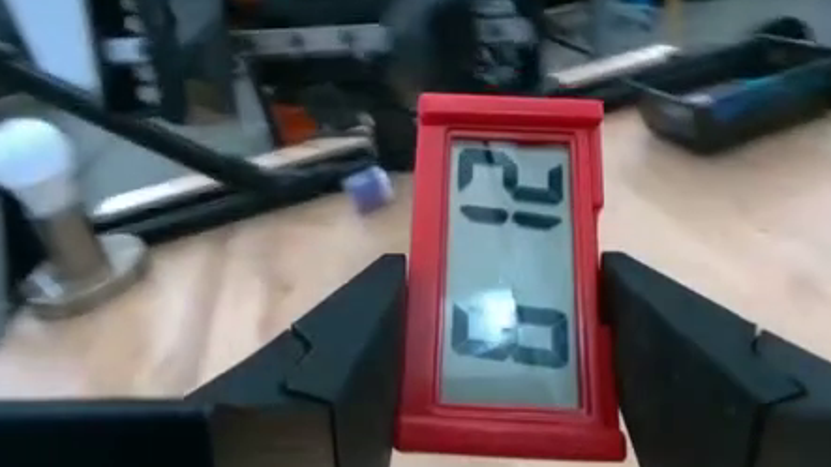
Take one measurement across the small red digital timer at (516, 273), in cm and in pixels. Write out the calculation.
Actual size ≈ 6.0 cm
Edge pixels: (510, 456), (522, 98)
Size in pixels = √((522 − 510)² + (456 − 98)²) = 358 px
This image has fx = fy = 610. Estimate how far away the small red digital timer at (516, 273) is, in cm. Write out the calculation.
Depth = focal length × actual size ÷ size in pixels = 610 × 6.0 ÷ 358 = 10.2 cm
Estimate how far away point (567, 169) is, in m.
0.110
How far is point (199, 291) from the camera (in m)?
0.479
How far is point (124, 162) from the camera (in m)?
3.374
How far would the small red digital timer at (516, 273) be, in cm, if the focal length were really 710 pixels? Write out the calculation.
Depth = focal length × actual size ÷ size in pixels = 710 × 6.0 ÷ 358 = 11.9 cm
